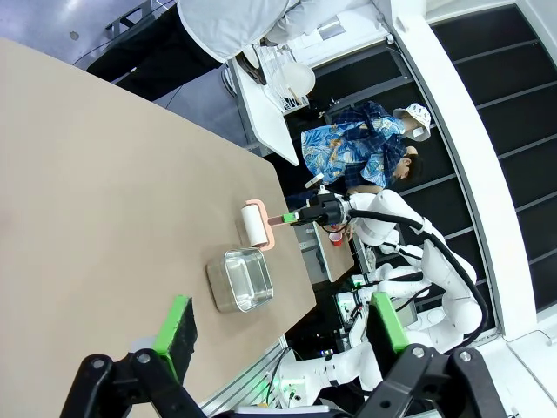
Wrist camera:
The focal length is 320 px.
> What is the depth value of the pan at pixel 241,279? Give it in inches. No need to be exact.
~26 in
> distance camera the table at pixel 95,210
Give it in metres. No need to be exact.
~0.41 m
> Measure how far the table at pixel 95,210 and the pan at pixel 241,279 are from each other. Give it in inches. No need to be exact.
~14 in
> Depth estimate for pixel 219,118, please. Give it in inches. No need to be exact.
~111 in
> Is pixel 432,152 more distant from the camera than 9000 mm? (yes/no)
no
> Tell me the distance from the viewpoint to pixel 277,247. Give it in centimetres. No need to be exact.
~101 cm
